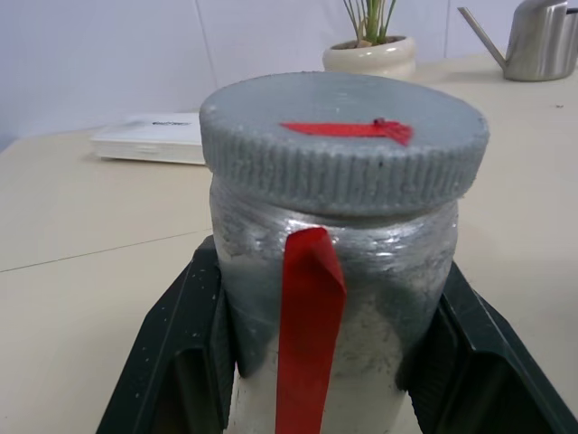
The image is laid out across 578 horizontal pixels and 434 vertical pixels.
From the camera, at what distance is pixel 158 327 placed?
0.197ft

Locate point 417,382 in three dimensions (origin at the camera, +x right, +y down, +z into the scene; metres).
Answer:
(0.026, 0.033, 0.070)

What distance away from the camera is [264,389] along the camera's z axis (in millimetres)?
69

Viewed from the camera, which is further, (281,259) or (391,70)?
(391,70)

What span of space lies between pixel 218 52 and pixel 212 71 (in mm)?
33

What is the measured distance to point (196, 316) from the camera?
0.200ft

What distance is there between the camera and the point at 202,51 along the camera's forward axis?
61.6 cm

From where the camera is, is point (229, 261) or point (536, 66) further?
point (536, 66)

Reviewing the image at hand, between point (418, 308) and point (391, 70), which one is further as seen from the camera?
point (391, 70)

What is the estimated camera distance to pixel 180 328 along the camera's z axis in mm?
59

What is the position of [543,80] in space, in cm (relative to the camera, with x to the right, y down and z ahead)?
(33.7, -18.2, 46.6)

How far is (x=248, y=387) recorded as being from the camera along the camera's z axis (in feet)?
0.24

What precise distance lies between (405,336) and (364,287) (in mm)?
15

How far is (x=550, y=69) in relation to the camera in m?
0.45

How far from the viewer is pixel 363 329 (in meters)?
0.06

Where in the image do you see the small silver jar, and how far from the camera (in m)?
(361, 272), 0.054 m

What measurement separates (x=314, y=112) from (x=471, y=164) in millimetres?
26
